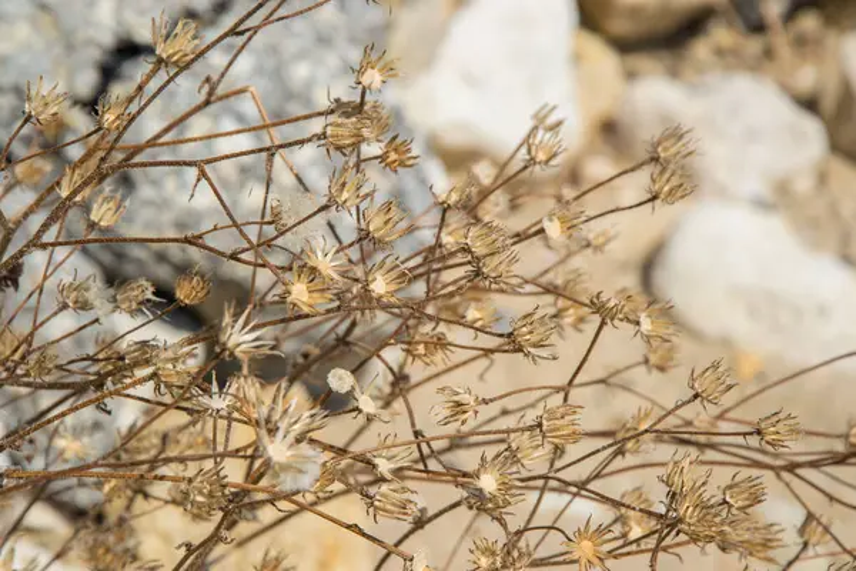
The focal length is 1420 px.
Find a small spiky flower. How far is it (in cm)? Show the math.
Location: (355, 124)
Edges: (324, 137), (387, 113)
Size in the image = sqrt((387 - 324)^2 + (137 - 113)^2) = 67 px
Real size: about 1.6 cm
Depth = focal length * real size / size in the image = 1420 * 1.6 / 67 = 33.9 cm
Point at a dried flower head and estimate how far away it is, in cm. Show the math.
Location: (243, 337)
Edges: (223, 317), (280, 354)
Size in the image = sqrt((280 - 223)^2 + (354 - 317)^2) = 68 px
Real size: about 1.4 cm
Depth = focal length * real size / size in the image = 1420 * 1.4 / 68 = 29.2 cm
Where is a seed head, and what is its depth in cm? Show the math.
Location: (174, 42)
Edges: (151, 22), (194, 56)
Size in the image = sqrt((194 - 151)^2 + (56 - 22)^2) = 55 px
Real size: about 1.3 cm
Depth = focal length * real size / size in the image = 1420 * 1.3 / 55 = 33.6 cm
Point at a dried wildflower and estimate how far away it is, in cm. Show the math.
Location: (291, 447)
Edges: (280, 400), (301, 490)
Size in the image = sqrt((301 - 280)^2 + (490 - 400)^2) = 92 px
Real size: about 1.9 cm
Depth = focal length * real size / size in the image = 1420 * 1.9 / 92 = 29.3 cm
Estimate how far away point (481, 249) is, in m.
0.334
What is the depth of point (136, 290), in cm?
36.4
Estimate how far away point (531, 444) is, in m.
0.327
